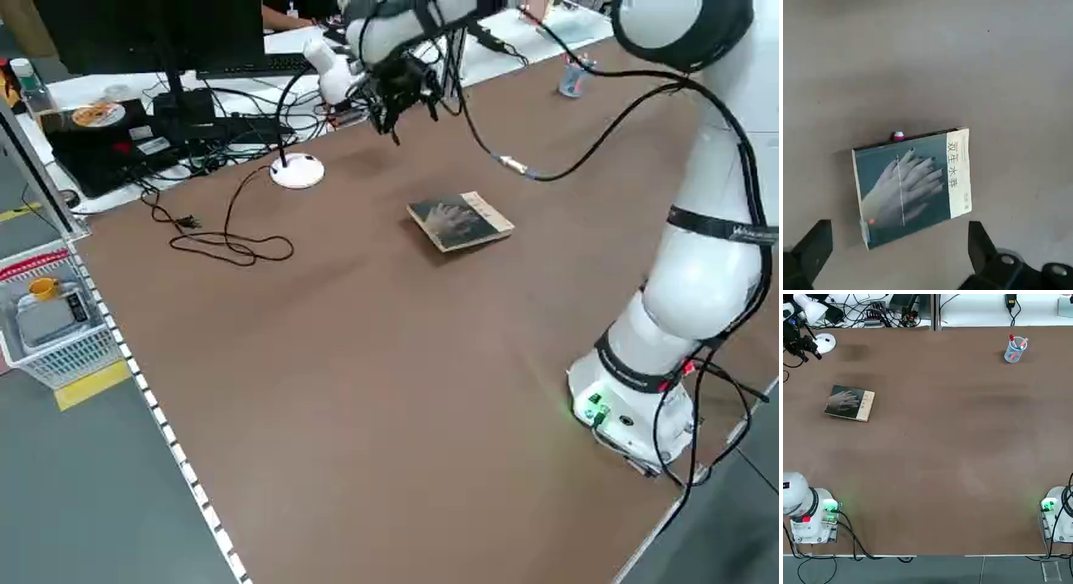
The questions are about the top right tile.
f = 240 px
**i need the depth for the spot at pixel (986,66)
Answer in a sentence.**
The spot at pixel (986,66) lies at roughly 43.0 cm from the camera.

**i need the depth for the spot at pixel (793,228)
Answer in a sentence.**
The spot at pixel (793,228) lies at roughly 32.8 cm from the camera.

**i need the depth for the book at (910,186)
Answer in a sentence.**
The book at (910,186) lies at roughly 38.0 cm from the camera.

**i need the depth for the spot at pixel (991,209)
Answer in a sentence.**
The spot at pixel (991,209) lies at roughly 51.4 cm from the camera.

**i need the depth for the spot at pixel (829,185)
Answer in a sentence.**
The spot at pixel (829,185) lies at roughly 34.3 cm from the camera.

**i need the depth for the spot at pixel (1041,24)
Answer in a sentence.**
The spot at pixel (1041,24) lies at roughly 47.0 cm from the camera.

